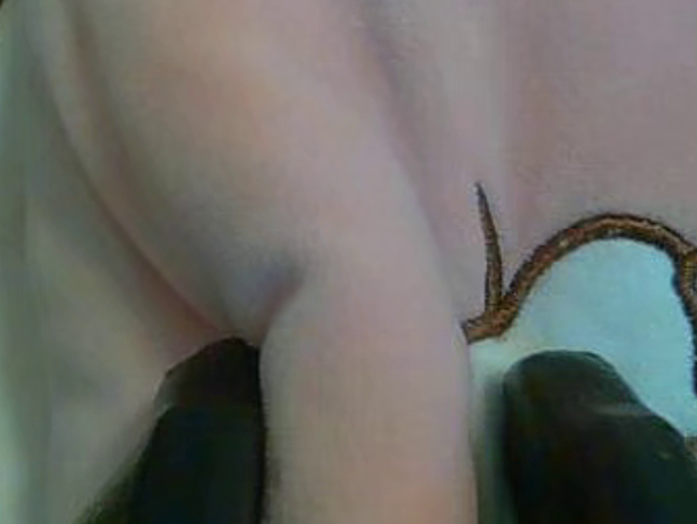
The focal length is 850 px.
nearer to lens (the spot at pixel (x=119, y=504) / the spot at pixel (x=236, y=94)): spot at pixel (x=119, y=504)
nearer to lens (the spot at pixel (x=571, y=470) / the spot at pixel (x=84, y=44)): spot at pixel (x=571, y=470)
distance from camera to the spot at pixel (x=417, y=383) (millimetres): 77
